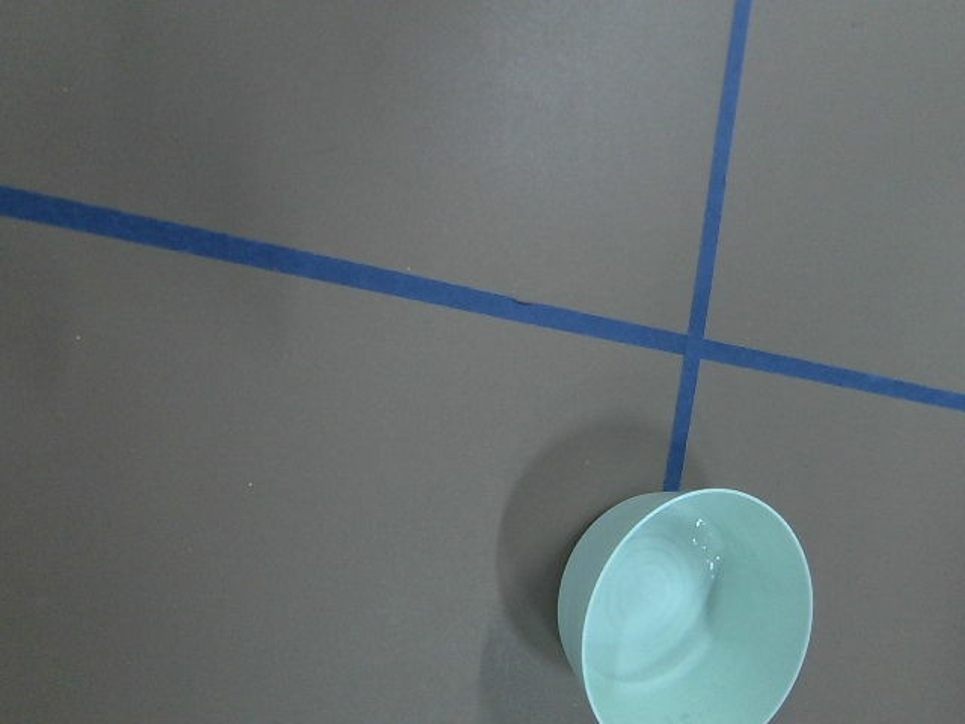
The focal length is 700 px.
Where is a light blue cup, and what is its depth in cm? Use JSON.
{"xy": [685, 589], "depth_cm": 34.1}
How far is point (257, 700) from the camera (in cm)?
27.4
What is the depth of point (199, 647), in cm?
26.6
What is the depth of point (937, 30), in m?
0.392
